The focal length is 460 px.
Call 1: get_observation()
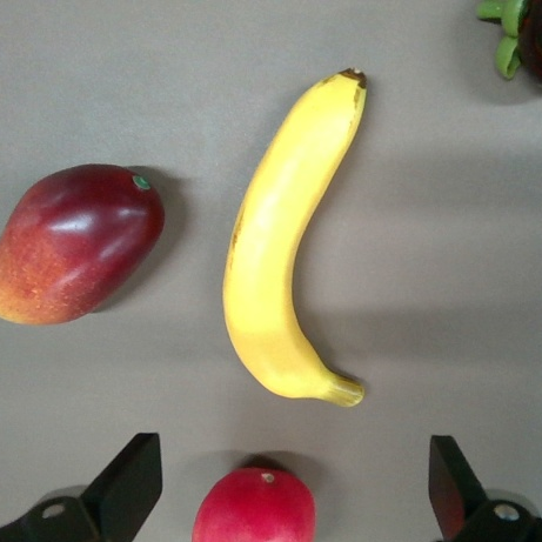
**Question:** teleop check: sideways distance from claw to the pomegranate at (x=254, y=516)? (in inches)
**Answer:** left: 1.2

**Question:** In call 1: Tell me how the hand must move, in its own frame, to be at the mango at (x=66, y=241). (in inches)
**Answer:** left: 4.7; up: 3.1; forward: 2.7

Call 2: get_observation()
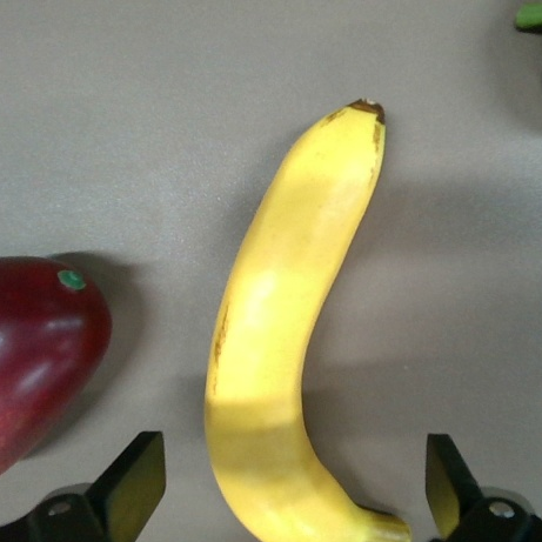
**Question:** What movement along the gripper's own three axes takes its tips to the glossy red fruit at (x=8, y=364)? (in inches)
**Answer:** left: 3.6; up: 1.5; back: 0.5

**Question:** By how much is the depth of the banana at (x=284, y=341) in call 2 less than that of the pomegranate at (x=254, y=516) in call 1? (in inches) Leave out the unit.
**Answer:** 3.8

